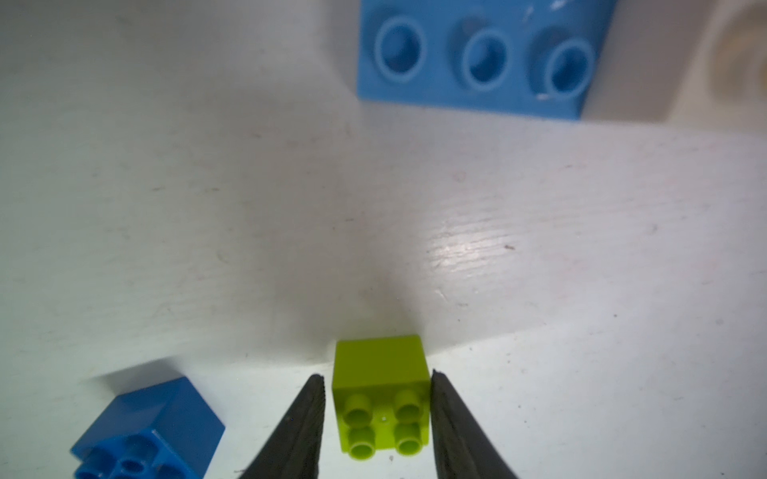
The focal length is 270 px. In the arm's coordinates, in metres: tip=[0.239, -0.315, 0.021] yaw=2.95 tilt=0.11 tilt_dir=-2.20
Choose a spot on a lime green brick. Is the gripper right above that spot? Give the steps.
Lime green brick: pixel (380, 398)
Going straight down, the gripper lands at: (380, 388)
Gap right in the picture ≈ 0.000 m
Gap up in the picture ≈ 0.005 m (as if seen from straight overhead; perspective puts the point's pixel below the landing spot)
Picture right, in the arm's axes = (cos(yaw), sin(yaw)) = (cos(2.95), sin(2.95)) = (-0.982, 0.190)
Picture up, in the arm's axes = (-sin(yaw), cos(yaw)) = (-0.190, -0.982)
Move = gap right × picture right + gap up × picture up = 0.000 × (-0.982, 0.190) + 0.005 × (-0.190, -0.982) = (-0.001, -0.005) m
New position = tip + move = (0.239, -0.315) + (-0.001, -0.005) = (0.238, -0.320) m
Length of the move = √((-0.001)² + (-0.005)²) = 0.005 m
Lined up (within 0.02 m)? 0.005 < 0.02, so yes
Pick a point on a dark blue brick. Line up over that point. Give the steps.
Dark blue brick: pixel (149, 430)
Going straight down, the gripper lands at: (380, 388)
Gap right in the picture ≈ -0.076 m
Gap up in the picture ≈ -0.007 m
Picture right, in the arm's axes = (cos(yaw), sin(yaw)) = (cos(2.95), sin(2.95)) = (-0.982, 0.190)
Picture up, in the arm's axes = (-sin(yaw), cos(yaw)) = (-0.190, -0.982)
Move = gap right × picture right + gap up × picture up = -0.076 × (-0.982, 0.190) + (-0.007) × (-0.190, -0.982) = (0.076, -0.008) m
New position = tip + move = (0.239, -0.315) + (0.076, -0.008) = (0.315, -0.323) m
Length of the move = √(0.076² + (-0.008)²) = 0.076 m
Already lined up (within 0.02 m)? 0.076 ≥ 0.02, so no
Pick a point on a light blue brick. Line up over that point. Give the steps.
Light blue brick: pixel (477, 58)
Going straight down, the gripper lands at: (380, 388)
Gap right in the picture ≈ 0.023 m
Gap up in the picture ≈ 0.095 m
Picture right, in the arm's axes = (cos(yaw), sin(yaw)) = (cos(2.95), sin(2.95)) = (-0.982, 0.190)
Picture up, in the arm's axes = (-sin(yaw), cos(yaw)) = (-0.190, -0.982)
Move = gap right × picture right + gap up × picture up = 0.023 × (-0.982, 0.190) + 0.095 × (-0.190, -0.982) = (-0.041, -0.089) m
New position = tip + move = (0.239, -0.315) + (-0.041, -0.089) = (0.198, -0.404) m
Length of the move = √((-0.041)² + (-0.089)²) = 0.098 m
Already lined up (within 0.02 m)? 0.098 ≥ 0.02, so no
